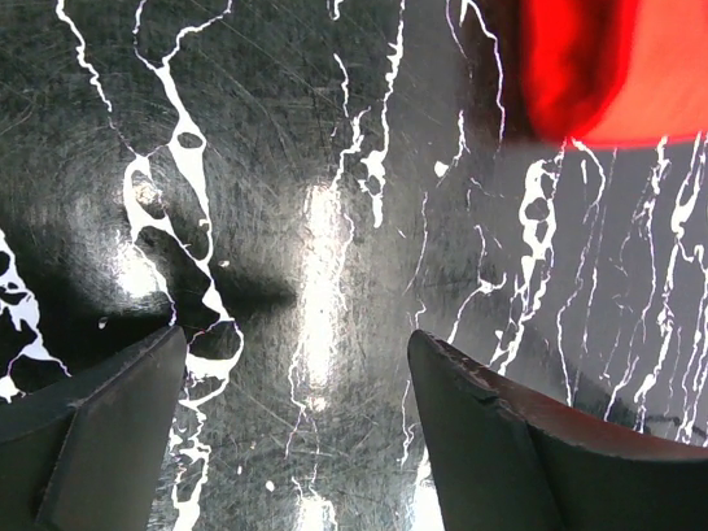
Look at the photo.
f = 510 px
How far must I push the gripper forward so the fingertips line up with the red cloth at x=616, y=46? -> 3.7 inches from the fingertips.
I need to center on the red cloth. Shift left or right? -> Right.
